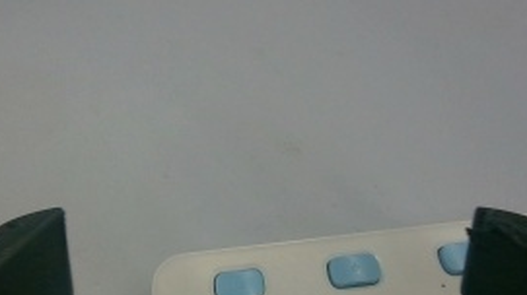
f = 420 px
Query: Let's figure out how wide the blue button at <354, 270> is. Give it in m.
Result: 0.011 m
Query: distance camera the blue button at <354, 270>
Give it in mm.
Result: 153 mm
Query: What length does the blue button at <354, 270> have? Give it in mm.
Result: 18 mm
